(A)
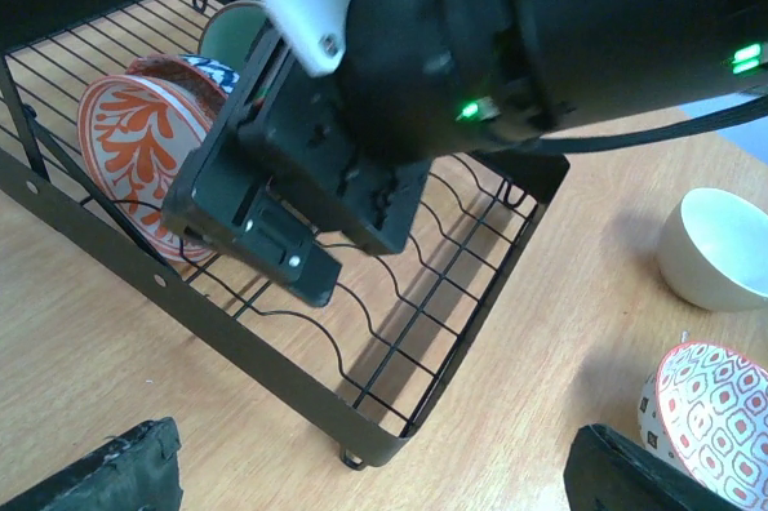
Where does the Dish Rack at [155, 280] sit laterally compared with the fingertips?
0.121 m to the left

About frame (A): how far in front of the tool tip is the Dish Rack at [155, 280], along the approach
~0.172 m

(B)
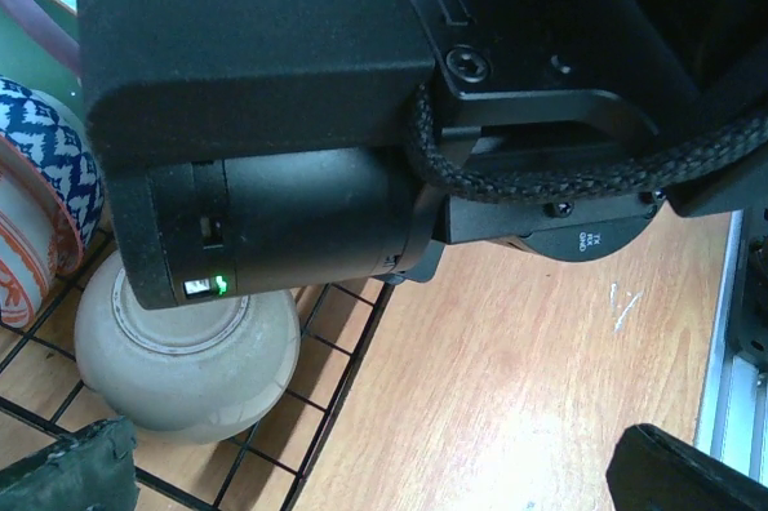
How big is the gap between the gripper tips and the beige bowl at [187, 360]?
~0.144 m

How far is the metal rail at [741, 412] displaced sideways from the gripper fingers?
0.268 m to the right

